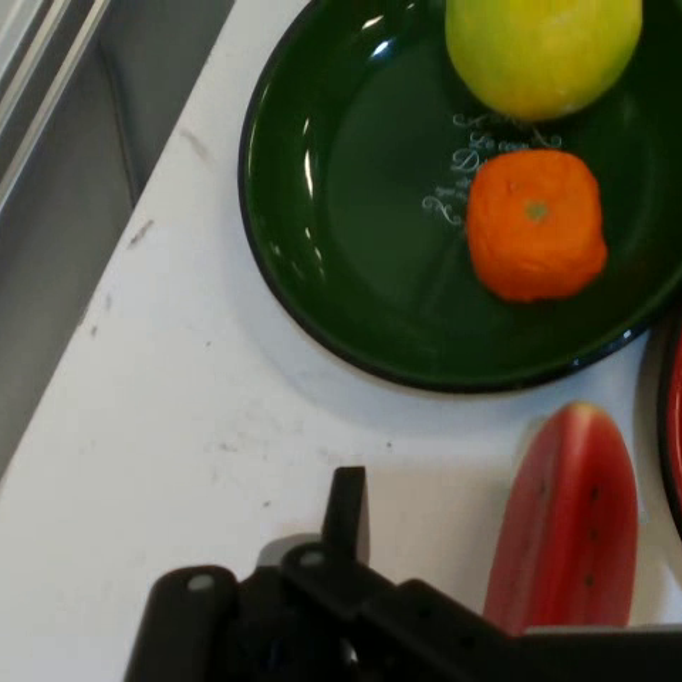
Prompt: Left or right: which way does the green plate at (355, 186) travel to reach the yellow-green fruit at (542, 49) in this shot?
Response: Right.

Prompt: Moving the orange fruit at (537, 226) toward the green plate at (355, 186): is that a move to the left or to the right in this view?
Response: Left.

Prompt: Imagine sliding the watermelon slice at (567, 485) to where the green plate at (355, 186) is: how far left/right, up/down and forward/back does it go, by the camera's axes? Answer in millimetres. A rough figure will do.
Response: Left by 77 mm, up by 124 mm, forward by 134 mm.

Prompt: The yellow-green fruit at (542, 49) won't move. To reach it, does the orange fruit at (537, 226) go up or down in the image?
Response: Up.

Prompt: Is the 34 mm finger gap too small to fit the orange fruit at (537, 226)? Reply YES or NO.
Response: YES.

